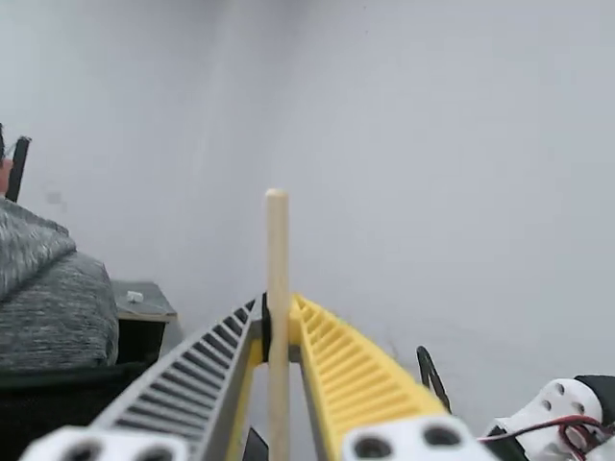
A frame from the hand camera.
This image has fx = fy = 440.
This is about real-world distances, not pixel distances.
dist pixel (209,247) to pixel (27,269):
1.13m
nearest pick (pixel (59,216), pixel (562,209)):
pixel (562,209)
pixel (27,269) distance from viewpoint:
0.60m
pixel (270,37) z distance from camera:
1.61m
